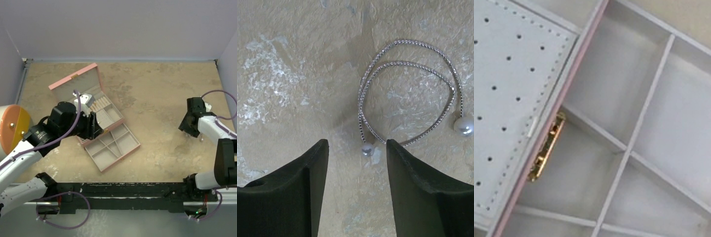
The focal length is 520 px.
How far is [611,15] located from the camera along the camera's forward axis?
35.3 centimetres

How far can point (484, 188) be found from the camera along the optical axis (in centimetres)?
25.5

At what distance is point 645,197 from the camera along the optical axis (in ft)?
1.122

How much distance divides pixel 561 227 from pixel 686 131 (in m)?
0.106

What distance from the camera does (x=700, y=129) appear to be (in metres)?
0.358

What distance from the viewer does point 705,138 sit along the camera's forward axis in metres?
0.358

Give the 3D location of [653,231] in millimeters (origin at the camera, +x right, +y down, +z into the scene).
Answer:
(40, 75, 339)

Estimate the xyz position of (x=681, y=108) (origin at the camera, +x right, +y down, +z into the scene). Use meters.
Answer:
(0.062, -0.007, 0.357)

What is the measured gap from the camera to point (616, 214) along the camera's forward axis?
0.336 metres

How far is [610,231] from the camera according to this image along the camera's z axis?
1.095ft

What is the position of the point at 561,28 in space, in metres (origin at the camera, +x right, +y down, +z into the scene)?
(-0.014, -0.044, 0.276)

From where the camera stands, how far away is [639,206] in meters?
0.339

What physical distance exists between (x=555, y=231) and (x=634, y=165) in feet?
0.210

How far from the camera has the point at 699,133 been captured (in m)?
0.357

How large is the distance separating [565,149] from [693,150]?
8.7 cm
